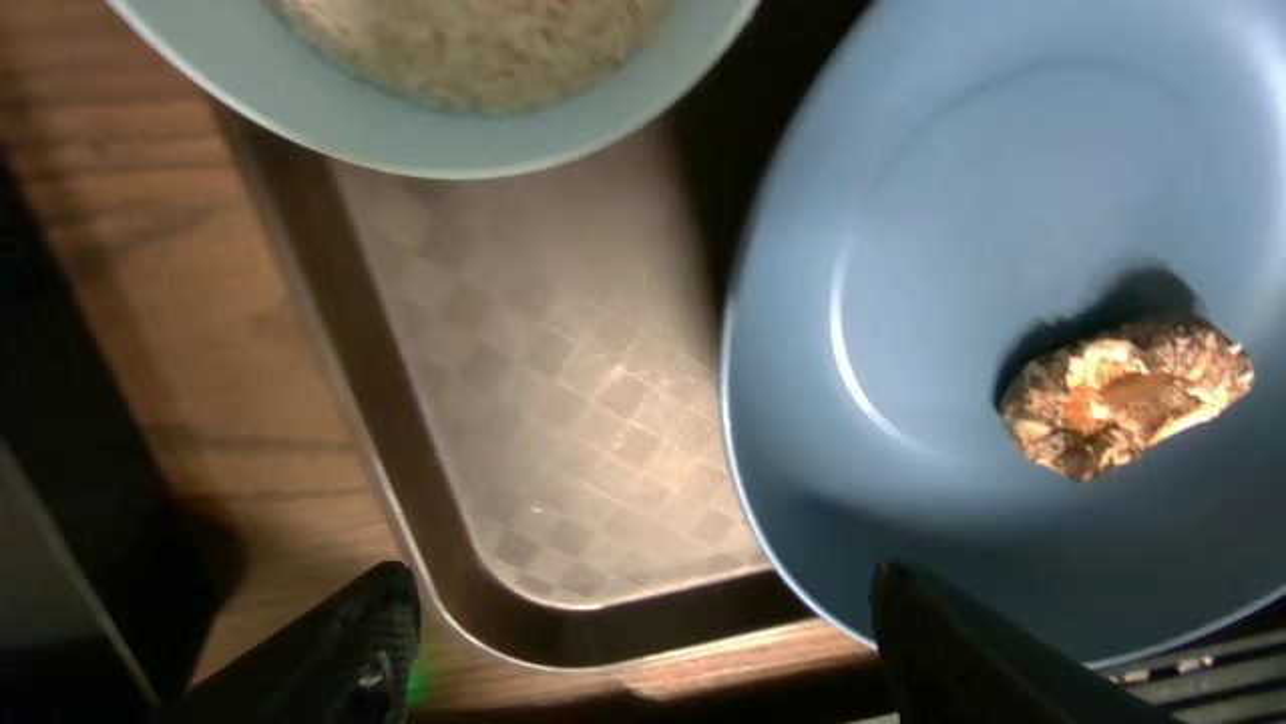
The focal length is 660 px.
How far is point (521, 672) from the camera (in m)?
0.225
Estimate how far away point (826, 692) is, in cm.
24.5
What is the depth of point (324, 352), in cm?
16.2
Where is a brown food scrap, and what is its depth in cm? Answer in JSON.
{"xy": [1114, 393], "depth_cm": 18.1}
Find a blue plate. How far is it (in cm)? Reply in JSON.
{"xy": [1033, 151], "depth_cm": 17.1}
